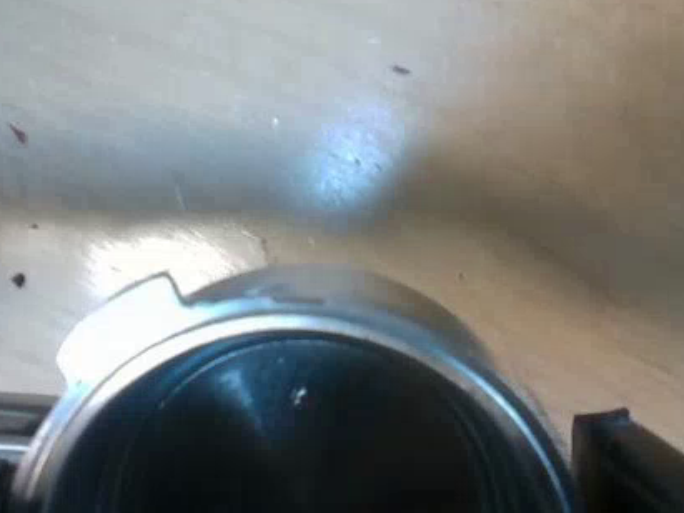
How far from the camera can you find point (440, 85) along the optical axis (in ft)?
0.809

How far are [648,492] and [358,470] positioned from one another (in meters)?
0.038

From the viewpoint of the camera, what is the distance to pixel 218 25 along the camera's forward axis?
0.252m

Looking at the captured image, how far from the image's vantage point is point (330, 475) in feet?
0.395

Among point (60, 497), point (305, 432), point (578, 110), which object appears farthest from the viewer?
point (578, 110)

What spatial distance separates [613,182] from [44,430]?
0.177 m

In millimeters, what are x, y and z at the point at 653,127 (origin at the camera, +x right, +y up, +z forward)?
(72, 30, 242)

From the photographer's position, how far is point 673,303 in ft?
0.814

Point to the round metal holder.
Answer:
(300,497)

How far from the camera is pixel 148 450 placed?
0.118 m

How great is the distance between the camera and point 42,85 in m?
0.261

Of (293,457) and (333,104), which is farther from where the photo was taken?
(333,104)

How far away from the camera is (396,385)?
4.72 inches

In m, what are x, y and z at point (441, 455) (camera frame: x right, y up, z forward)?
(0.012, -0.024, 0.121)

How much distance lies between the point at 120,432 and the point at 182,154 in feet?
0.507

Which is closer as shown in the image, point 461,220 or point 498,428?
point 498,428

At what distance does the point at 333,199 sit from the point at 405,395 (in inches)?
5.46

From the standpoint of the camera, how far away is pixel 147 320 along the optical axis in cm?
10.4
